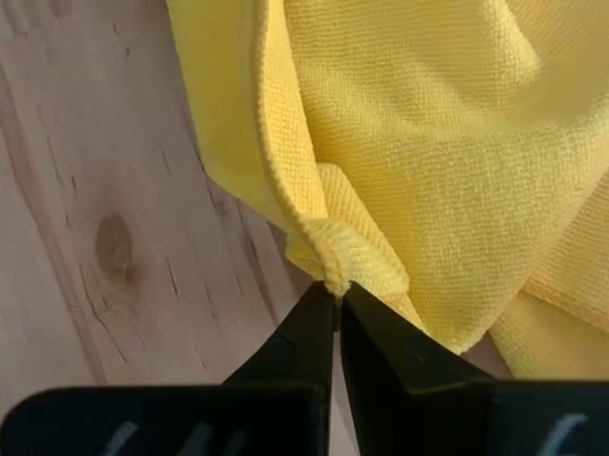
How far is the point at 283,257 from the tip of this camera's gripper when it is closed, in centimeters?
6.0

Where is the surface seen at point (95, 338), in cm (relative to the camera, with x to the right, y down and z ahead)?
(-8.9, 4.7, 17.2)

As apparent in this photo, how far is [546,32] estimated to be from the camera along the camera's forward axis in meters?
0.151

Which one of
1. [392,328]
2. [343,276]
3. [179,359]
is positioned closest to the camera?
[392,328]

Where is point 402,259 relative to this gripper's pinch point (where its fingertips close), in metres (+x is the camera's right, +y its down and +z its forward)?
(0.024, -0.009, 0.029)

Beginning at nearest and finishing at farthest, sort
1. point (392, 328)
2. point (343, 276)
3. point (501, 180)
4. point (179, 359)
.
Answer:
point (392, 328) → point (343, 276) → point (501, 180) → point (179, 359)

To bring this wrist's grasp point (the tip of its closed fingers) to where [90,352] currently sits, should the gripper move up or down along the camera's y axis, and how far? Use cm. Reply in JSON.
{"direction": "down", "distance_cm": 3.4}

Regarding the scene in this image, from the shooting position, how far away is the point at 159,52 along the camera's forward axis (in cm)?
17.5

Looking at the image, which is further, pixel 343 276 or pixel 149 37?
pixel 149 37

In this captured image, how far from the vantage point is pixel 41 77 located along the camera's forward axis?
0.592 feet

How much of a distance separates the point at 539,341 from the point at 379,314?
0.099m

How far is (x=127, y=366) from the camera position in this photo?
170 millimetres

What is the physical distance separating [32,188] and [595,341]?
23.3 cm

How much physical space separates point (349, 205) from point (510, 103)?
2.70 inches

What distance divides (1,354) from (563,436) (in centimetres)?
21.2

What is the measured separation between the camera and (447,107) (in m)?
0.149

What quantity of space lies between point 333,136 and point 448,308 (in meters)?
0.072

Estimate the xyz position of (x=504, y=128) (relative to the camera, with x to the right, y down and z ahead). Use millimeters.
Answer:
(68, -34, 139)

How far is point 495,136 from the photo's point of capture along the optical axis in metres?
0.137

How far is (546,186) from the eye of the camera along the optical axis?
129mm

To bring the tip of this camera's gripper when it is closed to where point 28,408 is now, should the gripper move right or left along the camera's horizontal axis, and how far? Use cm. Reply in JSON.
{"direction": "left", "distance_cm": 3.2}

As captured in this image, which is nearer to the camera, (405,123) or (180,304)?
(405,123)

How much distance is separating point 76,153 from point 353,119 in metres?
0.121

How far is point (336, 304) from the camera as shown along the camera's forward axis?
9.1 cm

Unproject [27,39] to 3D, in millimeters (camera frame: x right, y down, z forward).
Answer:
(-125, -85, 182)

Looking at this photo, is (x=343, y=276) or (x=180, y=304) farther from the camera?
(x=180, y=304)

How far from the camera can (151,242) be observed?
0.172m
